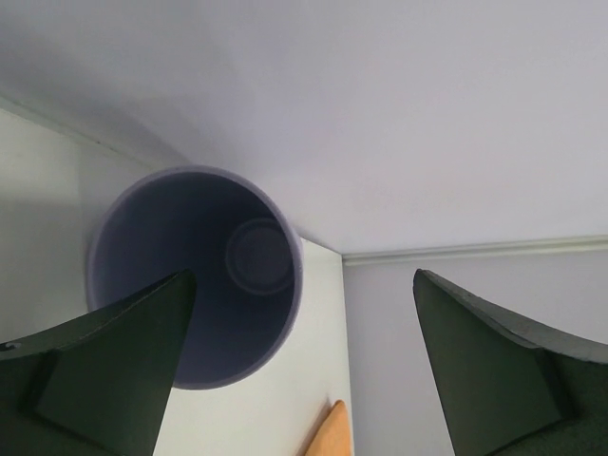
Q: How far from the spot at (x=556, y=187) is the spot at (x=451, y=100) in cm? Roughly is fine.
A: approx. 26 centimeters
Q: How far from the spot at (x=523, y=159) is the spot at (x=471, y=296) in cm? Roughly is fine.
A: approx. 20 centimeters
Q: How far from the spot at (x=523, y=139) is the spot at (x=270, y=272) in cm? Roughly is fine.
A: approx. 18 centimeters
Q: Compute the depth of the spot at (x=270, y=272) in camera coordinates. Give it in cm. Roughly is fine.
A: approx. 24 centimeters
